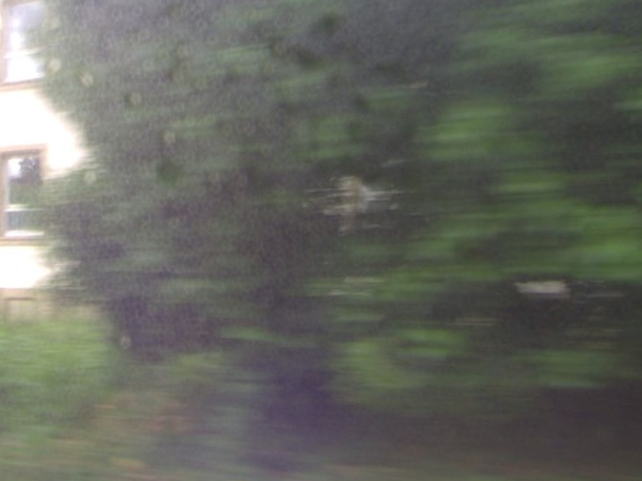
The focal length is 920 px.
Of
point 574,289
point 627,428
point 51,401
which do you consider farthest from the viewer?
point 627,428

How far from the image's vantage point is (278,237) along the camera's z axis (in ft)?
17.7

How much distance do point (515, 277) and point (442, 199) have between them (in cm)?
49

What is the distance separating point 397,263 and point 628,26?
4.78ft

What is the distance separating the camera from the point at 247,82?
4453 mm

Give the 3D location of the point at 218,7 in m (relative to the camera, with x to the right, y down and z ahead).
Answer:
(-0.49, -1.06, 4.41)

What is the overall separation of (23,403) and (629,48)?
513 centimetres

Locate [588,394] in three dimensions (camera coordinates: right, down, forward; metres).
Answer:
(1.21, 0.70, 4.77)

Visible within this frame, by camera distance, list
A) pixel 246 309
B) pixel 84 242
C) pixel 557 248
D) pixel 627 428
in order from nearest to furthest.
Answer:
pixel 557 248
pixel 246 309
pixel 84 242
pixel 627 428

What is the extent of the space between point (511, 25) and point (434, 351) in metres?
1.44

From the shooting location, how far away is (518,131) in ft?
13.7

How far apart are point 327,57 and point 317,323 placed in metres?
1.32

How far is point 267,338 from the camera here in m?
4.75

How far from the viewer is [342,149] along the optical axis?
4.37m

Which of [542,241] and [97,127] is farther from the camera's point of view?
[97,127]

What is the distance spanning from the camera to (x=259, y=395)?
5.09m

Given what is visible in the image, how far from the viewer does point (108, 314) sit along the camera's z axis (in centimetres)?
572

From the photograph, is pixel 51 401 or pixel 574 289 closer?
pixel 574 289

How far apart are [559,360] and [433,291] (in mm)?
664

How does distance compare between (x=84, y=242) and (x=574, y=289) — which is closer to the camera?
(x=574, y=289)

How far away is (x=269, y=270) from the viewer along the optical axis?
4998 mm

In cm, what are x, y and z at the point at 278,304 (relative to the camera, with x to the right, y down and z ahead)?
(-25, 34, 528)

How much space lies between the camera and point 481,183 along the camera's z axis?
454 centimetres
